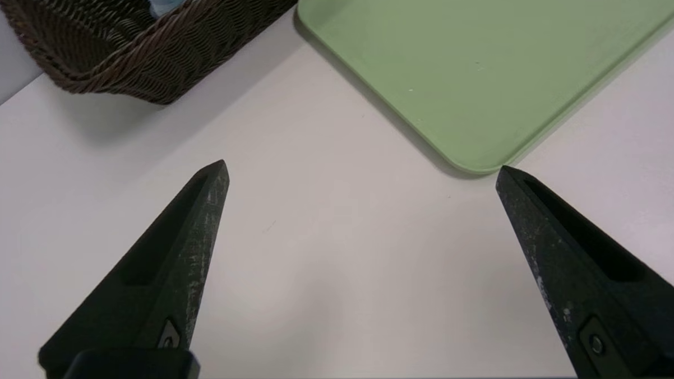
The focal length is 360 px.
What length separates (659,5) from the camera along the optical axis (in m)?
0.31

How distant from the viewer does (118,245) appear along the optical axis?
335 mm

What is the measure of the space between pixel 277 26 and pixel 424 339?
0.33 metres

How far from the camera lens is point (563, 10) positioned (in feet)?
1.06

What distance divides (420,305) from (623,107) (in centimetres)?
22.8

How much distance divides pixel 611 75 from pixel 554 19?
7.0 cm

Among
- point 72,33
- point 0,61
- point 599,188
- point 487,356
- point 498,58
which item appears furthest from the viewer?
point 0,61

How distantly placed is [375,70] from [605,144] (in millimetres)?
199

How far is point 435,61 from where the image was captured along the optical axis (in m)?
0.33

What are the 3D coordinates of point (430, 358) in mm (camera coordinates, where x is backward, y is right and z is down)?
(-260, 68, 122)

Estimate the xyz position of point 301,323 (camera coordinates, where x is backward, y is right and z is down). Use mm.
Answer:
(-284, -28, 105)

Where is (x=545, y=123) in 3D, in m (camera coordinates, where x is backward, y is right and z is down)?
(-0.294, 0.170, -0.054)

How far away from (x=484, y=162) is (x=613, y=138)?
0.10 m

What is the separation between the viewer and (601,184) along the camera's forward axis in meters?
0.27

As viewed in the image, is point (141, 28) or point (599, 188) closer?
point (599, 188)

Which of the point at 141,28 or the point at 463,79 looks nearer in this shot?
the point at 463,79

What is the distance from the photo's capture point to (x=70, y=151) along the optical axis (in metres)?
0.38

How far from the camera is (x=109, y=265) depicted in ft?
1.08

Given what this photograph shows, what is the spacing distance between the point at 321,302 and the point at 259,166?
0.438 feet

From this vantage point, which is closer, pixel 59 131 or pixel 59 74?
pixel 59 74

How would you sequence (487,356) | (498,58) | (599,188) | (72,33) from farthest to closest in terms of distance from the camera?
(72,33)
(498,58)
(599,188)
(487,356)

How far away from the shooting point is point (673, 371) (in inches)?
2.47

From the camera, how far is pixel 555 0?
1.072 ft
